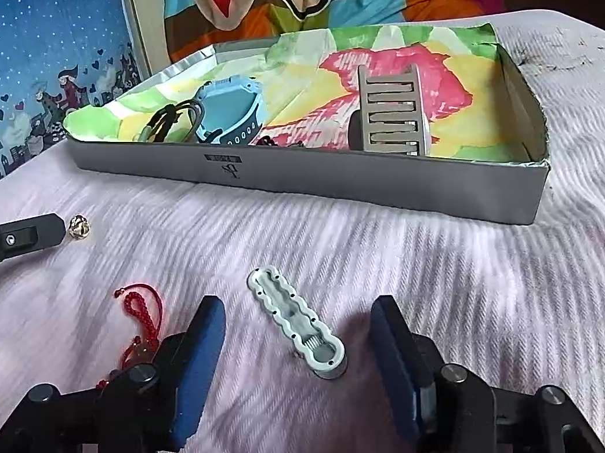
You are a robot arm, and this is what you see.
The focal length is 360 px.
Input: Would `dist(the blue watch) > dist(the pale grey clip)` evaluate to true, with dist measured from the camera?
Output: yes
Input: If a scanner read this picture from top to bottom, which of the blue watch or the pale grey clip would get scanned first?
Output: the blue watch
